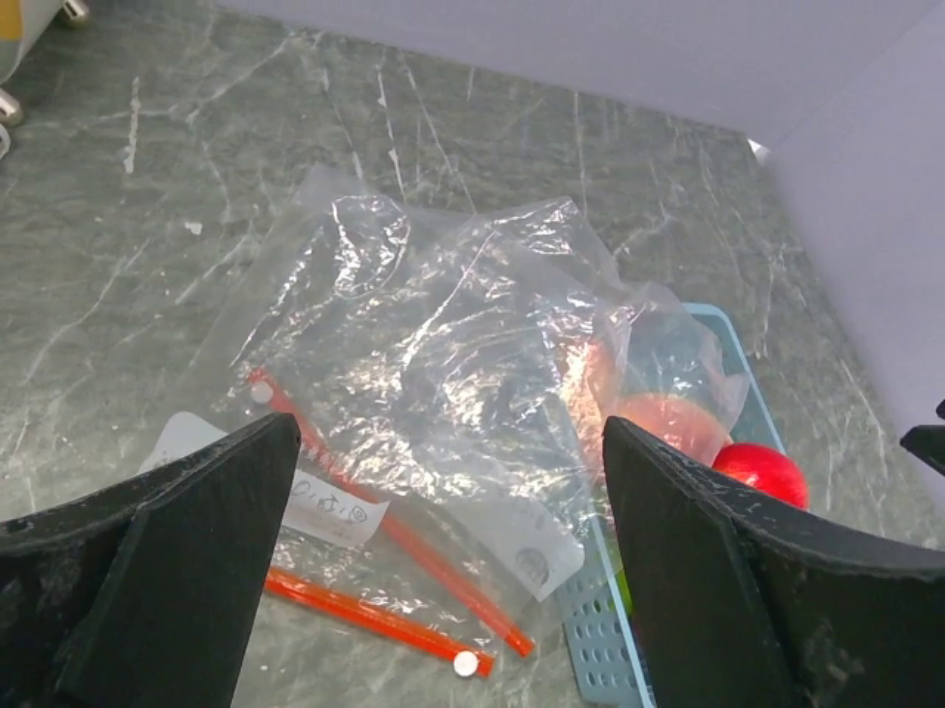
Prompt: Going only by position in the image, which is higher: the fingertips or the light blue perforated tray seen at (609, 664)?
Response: the fingertips

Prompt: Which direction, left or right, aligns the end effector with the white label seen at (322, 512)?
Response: left

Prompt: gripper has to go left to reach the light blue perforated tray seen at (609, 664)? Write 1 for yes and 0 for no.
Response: 0

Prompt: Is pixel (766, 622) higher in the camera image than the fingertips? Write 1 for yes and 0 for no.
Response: 0

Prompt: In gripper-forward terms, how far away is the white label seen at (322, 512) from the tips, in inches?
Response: 2.8

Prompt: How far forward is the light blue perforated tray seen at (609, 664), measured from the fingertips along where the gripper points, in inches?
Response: 0.2

